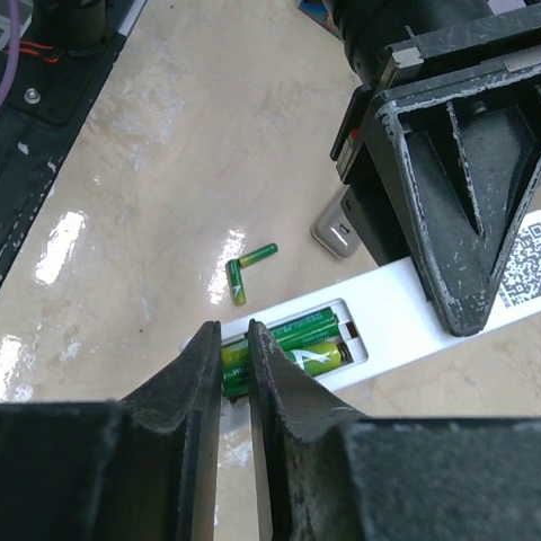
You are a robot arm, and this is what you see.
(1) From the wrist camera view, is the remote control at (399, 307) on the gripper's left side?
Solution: no
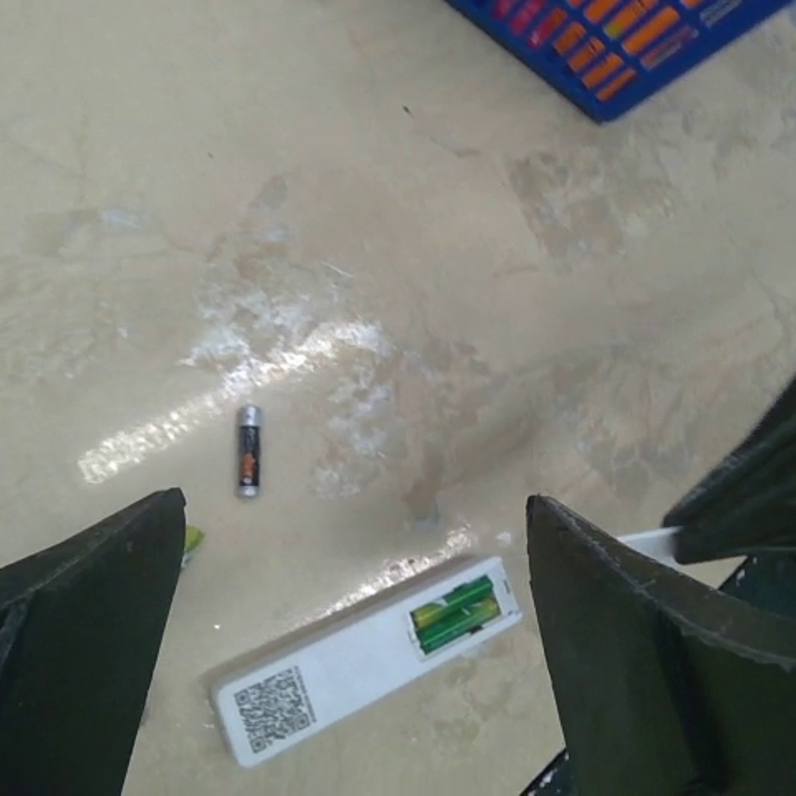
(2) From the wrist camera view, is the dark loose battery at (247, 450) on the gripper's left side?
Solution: yes
